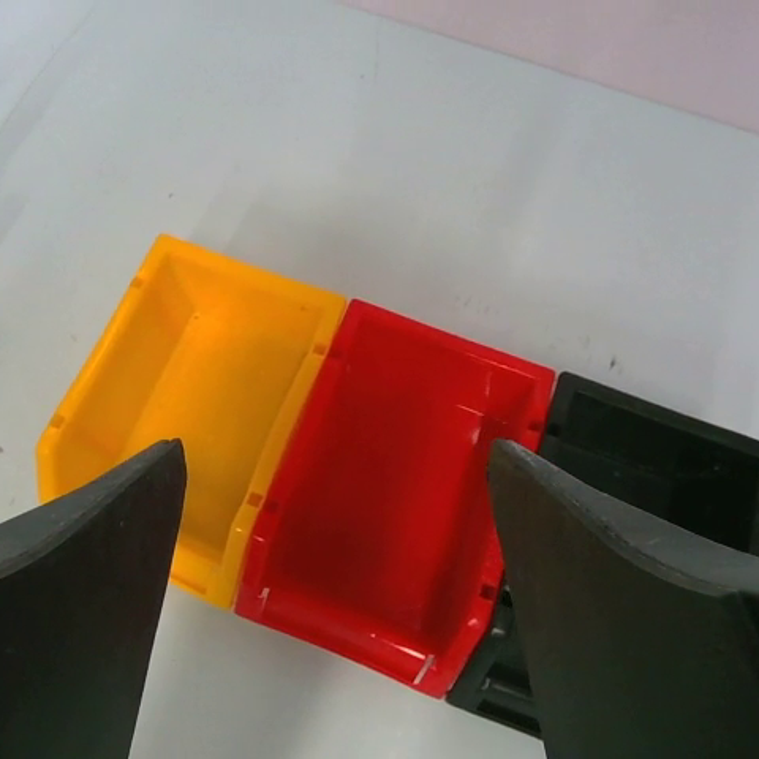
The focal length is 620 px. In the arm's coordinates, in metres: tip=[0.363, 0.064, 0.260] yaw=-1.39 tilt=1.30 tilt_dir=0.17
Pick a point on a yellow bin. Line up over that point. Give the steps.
Yellow bin: pixel (207, 356)
Where the gripper would land: (334, 571)
Error right in the picture ≈ -0.085 m
Error up in the picture ≈ 0.140 m
Picture right, in the arm's axes = (cos(yaw), sin(yaw)) = (cos(-1.39), sin(-1.39)) = (0.180, -0.984)
Picture up, in the arm's axes = (-sin(yaw), cos(yaw)) = (0.984, 0.180)
Move = error right * picture right + error up * picture up = -0.085 * (0.180, -0.984) + 0.140 * (0.984, 0.180) = (0.122, 0.109) m
New position = tip + move = (0.363, 0.064) + (0.122, 0.109) = (0.485, 0.173) m
Distance to move = sqrt(0.122^2 + 0.109^2) = 0.164 m
Already lined up (within 0.02 m)? 0.164 >= 0.02, so no
